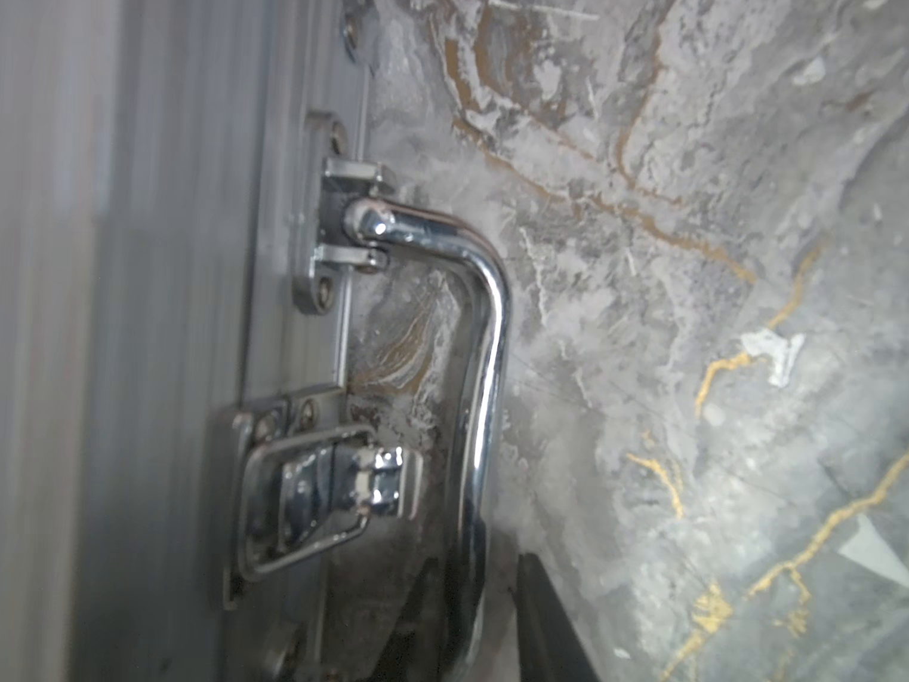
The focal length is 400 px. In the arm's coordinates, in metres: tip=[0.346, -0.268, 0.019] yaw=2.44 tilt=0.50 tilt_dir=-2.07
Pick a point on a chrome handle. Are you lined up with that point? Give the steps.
Chrome handle: pixel (422, 234)
Where the gripper would land: (482, 572)
Gap right in the picture ≈ -0.012 m
Gap up in the picture ≈ 0.073 m
Picture right, in the arm's axes = (cos(yaw), sin(yaw)) = (cos(2.44), sin(2.44)) = (-0.764, 0.645)
Picture up, in the arm's axes = (-sin(yaw), cos(yaw)) = (-0.645, -0.764)
Move = gap right * picture right + gap up * picture up = -0.012 * (-0.764, 0.645) + 0.073 * (-0.645, -0.764) = (-0.038, -0.064) m
Target = tip + move = (0.346, -0.268) + (-0.038, -0.064) = (0.308, -0.332) m
Distance to move = sqrt((-0.038)^2 + (-0.064)^2) = 0.074 m
Lined up (within 0.02 m)? 0.074 >= 0.02, so no
